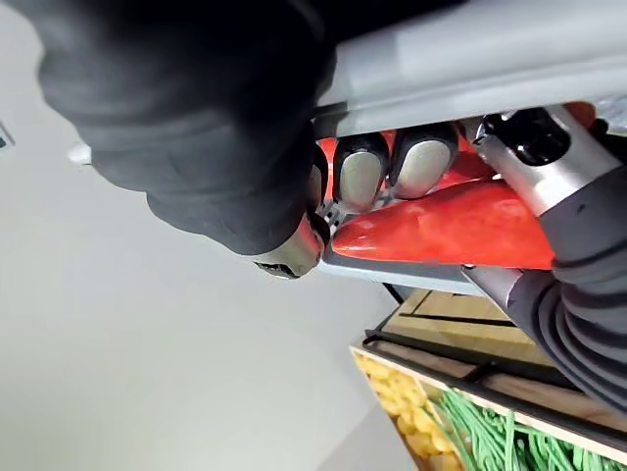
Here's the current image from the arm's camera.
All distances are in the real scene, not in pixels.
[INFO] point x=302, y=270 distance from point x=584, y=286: 0.100 meters
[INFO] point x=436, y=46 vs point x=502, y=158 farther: point x=502, y=158
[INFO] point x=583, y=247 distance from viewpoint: 0.099 meters
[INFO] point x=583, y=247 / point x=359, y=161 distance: 0.082 meters
